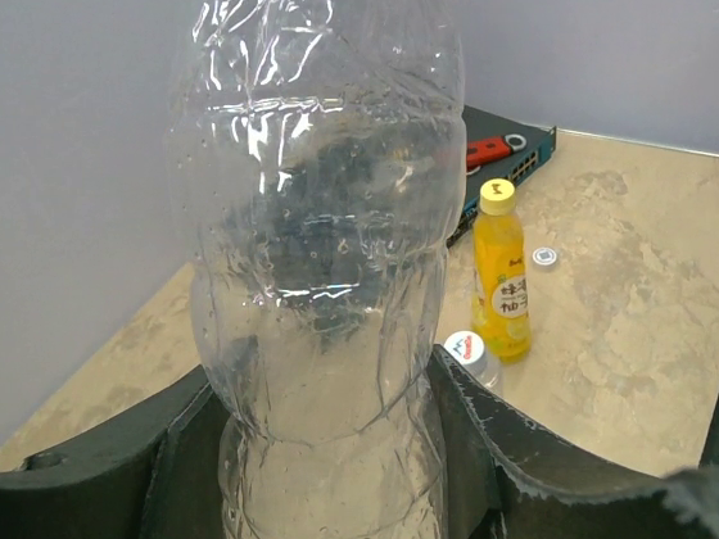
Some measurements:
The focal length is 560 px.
Operator: please estimate depth for the spot at column 247, row 471
A: 0.058 metres
B: 0.205 metres
C: 0.109 metres
D: 0.385 metres
Robot: C
Operator: Tell me how far into the scene the spot at column 344, row 425 sits, measured from the camera.
A: 0.262 metres
B: 0.065 metres
C: 0.104 metres
D: 0.165 metres
Robot: C
Operator: If you measured straight from the spot at column 93, row 385 to the spot at column 406, row 411 with a ruler, what would you get?
A: 1.194 metres
B: 0.720 metres
Robot: B
Operator: Can you tell if the spot at column 23, row 452 is closer to the camera than the spot at column 412, row 141?
A: Yes
B: No
Robot: B
